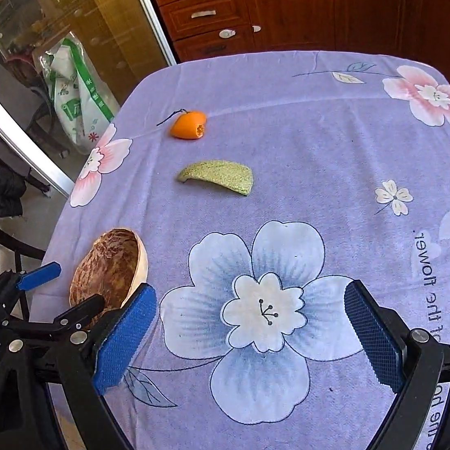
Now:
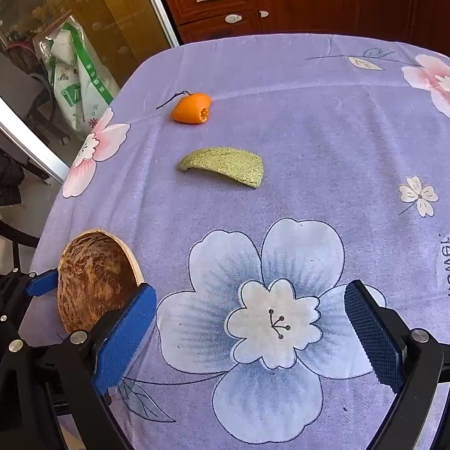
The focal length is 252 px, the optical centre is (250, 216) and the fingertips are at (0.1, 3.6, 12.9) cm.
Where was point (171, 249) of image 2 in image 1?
[172, 250]
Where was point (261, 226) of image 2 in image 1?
[251, 228]
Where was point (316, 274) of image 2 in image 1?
[300, 267]
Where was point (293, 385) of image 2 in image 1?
[282, 367]
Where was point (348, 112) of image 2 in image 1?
[330, 125]
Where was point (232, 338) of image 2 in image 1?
[227, 326]
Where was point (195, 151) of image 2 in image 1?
[193, 164]
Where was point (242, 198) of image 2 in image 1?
[235, 204]
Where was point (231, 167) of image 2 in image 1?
[224, 177]
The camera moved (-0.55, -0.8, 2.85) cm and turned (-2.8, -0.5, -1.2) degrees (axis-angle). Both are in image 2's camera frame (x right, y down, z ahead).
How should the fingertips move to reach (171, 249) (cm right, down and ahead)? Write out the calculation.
Match in image 1: (172, 250)
Lens distortion: small
Corrected for the turn = (172, 250) rotated by (2.8, 0.5, 1.2) degrees = (174, 236)
Shift in y = 236 - 249 = -13 px
Pixels from centre = 236 - 216 = 20 px
Depth = (focal length × move down - pixels from centre × move ahead) / shift = (252 × (-0.8) - 20 × 2.85) / (-13) = (-201.6 - 57) / (-13) = -258.6 / (-13) = 19.9 cm
Right of the camera ≈ -6.6 cm
Down from the camera ≈ 2.7 cm
From the fingertips = (right, down, depth) - fingertips = (-6.6, 2.7, 19.9) - (0.1, 3.6, 12.9) = (-6.7, -0.9, 7.0) cm
Is that point where the fingertips would close? no
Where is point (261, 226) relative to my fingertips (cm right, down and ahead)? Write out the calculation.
Match in image 1: (251, 228)
Lens distortion: small
Corrected for the turn = (251, 228) rotated by (2.8, 0.5, 1.2) degrees = (253, 216)
Shift in y = 216 - 226 = -10 px
Pixels from centre = 216 - 216 = 0 px
Depth = (focal length × move down - pixels from centre × move ahead) / shift = (252 × (-0.8) - 0 × 2.85) / (-10) = (-201.6 - 0) / (-10) = -201.6 / (-10) = 20.2 cm
Right of the camera = (x - centre x) × depth / focal length = (261 - 250) × 20.2 / 252 = 0.9 cm
Down from the camera = (y - centre y) × depth / focal length = (226 - 216) × 20.2 / 252 = 0.8 cm
From the fingertips = (right, down, depth) - fingertips = (0.9, 0.8, 20.2) - (0.1, 3.6, 12.9) = (0.8, -2.8, 7.3) cm
Is that point where the fingertips would close? no
